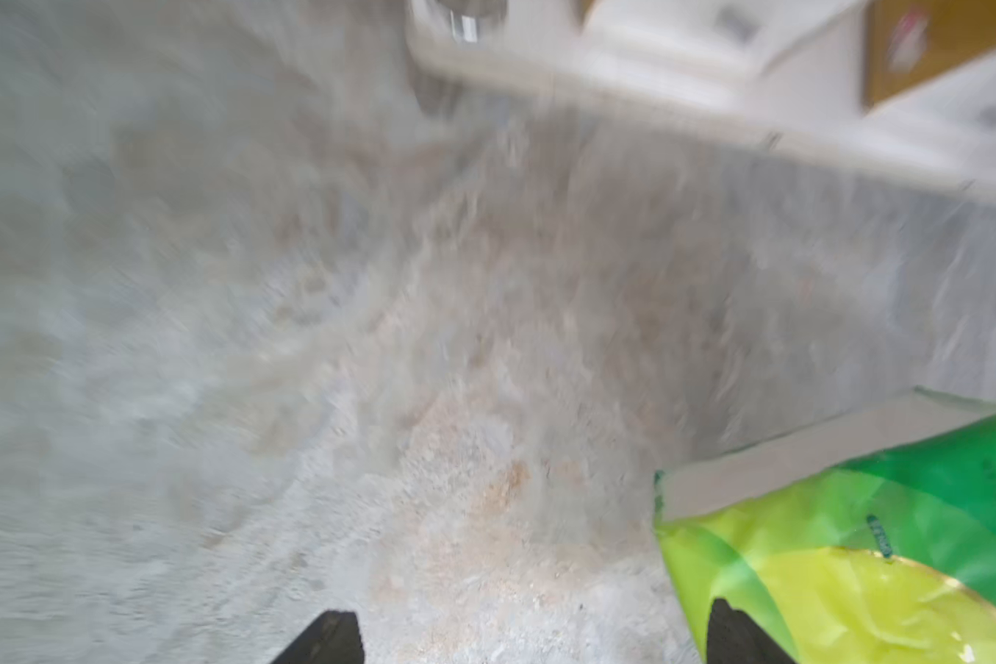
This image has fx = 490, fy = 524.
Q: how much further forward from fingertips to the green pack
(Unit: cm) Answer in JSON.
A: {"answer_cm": 3.0}
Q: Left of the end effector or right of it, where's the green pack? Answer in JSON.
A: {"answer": "right"}
